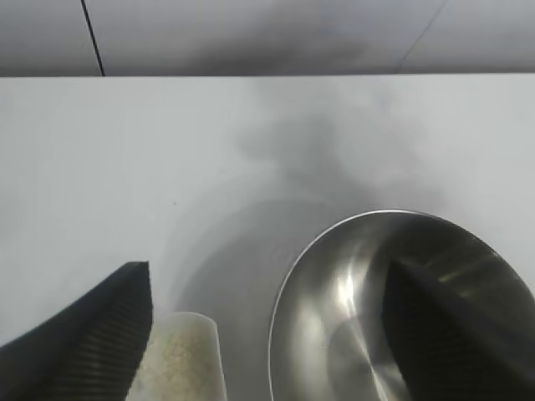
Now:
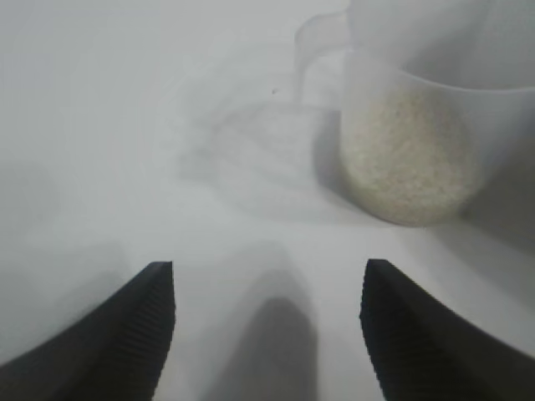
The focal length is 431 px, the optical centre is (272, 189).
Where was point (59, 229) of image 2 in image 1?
out of view
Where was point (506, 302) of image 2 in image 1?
out of view
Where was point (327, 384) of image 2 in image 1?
out of view
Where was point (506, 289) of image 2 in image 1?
out of view
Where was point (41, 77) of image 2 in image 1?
out of view
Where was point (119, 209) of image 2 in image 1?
out of view
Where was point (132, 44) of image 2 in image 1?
out of view
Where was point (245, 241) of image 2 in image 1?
out of view
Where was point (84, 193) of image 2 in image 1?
out of view
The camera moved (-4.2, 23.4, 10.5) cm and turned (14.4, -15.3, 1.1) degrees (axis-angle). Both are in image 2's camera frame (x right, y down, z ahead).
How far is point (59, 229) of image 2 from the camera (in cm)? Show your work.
Same point in image 1: out of view, so can't triangulate
Depth by eye ≈ 19.4 cm
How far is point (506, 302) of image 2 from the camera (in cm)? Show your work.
Same point in image 1: out of view, so can't triangulate
Depth by eye ≈ 16.2 cm
